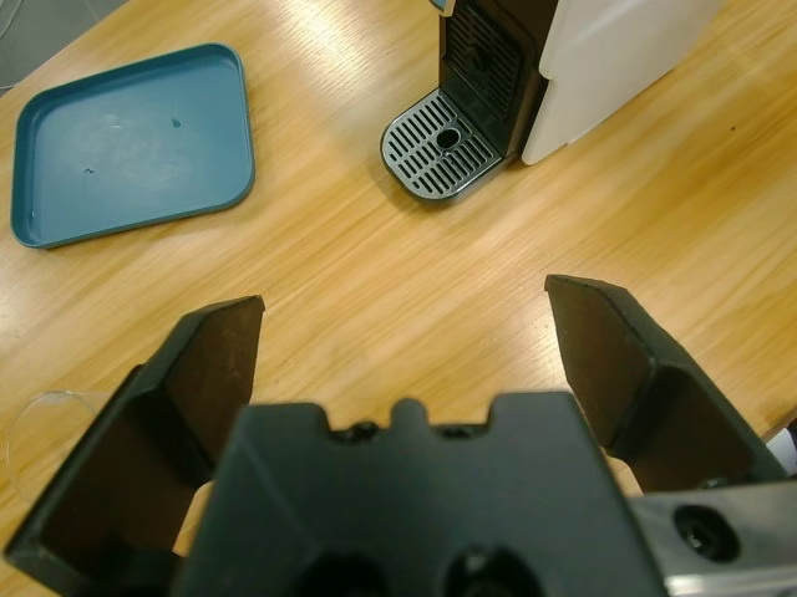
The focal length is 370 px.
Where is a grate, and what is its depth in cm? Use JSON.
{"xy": [436, 152], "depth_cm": 29.9}
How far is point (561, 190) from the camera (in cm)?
31.0
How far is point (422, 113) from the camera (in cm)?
30.4
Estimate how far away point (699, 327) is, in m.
0.284
